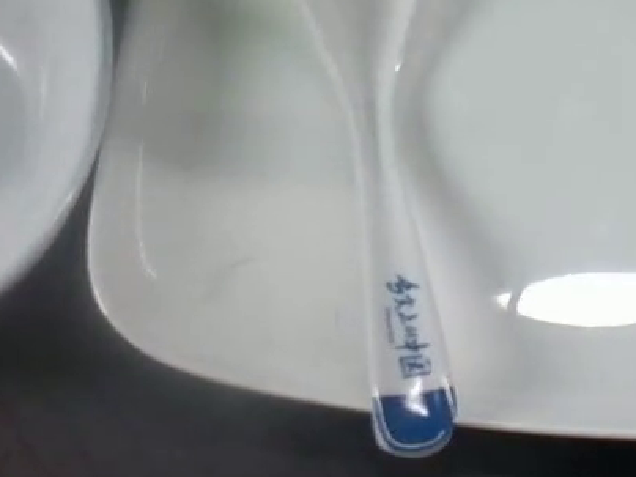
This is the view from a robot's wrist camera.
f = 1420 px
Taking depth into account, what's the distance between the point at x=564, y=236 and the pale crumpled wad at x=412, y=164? I don't see a pale crumpled wad.
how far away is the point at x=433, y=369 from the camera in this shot Its depth is about 0.336 m.
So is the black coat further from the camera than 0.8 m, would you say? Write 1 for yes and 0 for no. I can't tell, because I don't see any black coat.
